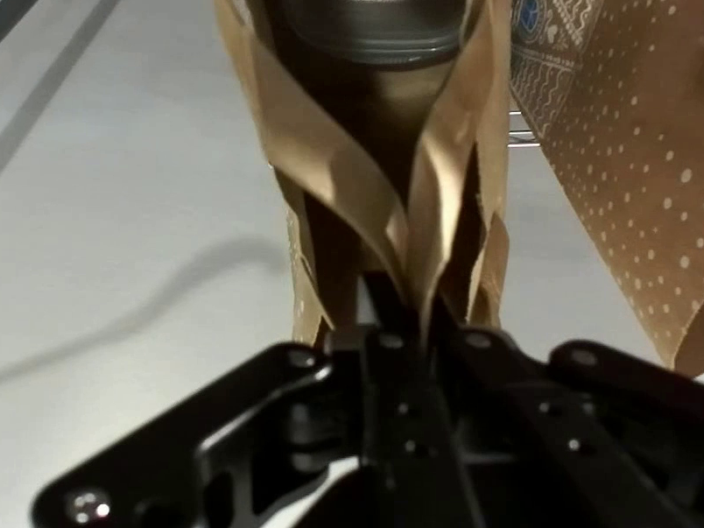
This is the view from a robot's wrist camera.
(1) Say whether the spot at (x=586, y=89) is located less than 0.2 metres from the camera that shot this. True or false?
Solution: false
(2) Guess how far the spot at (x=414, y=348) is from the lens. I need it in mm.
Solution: 131 millimetres
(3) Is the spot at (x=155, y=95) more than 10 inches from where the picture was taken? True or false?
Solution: true
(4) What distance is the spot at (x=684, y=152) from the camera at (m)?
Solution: 0.267 metres
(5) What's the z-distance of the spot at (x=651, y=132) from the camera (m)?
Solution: 0.289 metres
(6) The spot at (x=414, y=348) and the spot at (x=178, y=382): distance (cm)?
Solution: 47.0 centimetres
